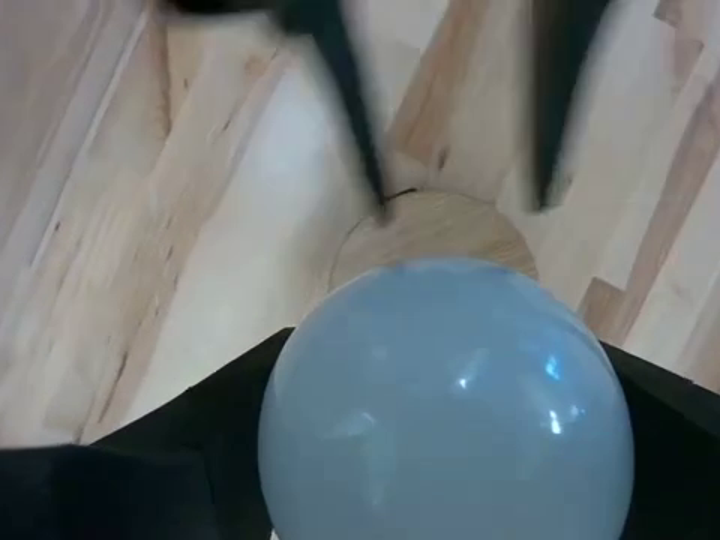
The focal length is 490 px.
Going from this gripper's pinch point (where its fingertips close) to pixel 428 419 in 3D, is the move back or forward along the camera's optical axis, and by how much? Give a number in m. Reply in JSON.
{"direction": "back", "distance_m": 0.036}

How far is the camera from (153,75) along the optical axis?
35.0cm

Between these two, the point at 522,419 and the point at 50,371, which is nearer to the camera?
the point at 522,419

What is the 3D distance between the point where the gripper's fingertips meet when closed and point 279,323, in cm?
26.6

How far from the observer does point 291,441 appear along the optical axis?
7.6 cm

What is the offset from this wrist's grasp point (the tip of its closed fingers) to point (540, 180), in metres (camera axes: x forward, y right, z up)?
(0.049, 0.041, 0.048)

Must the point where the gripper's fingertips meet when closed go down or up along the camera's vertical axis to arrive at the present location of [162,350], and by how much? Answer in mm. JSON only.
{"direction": "down", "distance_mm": 40}

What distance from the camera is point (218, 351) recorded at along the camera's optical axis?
364mm

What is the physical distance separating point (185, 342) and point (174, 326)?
1.4 centimetres

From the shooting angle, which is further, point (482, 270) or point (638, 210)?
point (638, 210)

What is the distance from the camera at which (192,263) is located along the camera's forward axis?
35.9cm

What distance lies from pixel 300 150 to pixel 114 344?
193 mm

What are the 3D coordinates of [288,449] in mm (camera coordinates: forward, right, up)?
(76, -11, -28)

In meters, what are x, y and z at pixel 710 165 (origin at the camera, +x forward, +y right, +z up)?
(0.353, 0.267, 0.079)

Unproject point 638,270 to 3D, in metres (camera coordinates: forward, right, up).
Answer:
(0.359, 0.212, -0.001)

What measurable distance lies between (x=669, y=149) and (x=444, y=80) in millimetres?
178

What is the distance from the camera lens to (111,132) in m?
0.35

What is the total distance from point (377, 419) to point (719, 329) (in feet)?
1.32

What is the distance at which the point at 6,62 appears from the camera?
0.35 m

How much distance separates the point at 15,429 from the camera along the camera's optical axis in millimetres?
368

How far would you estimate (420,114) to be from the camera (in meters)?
0.35

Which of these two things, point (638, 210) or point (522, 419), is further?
point (638, 210)

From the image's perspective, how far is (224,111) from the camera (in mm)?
352
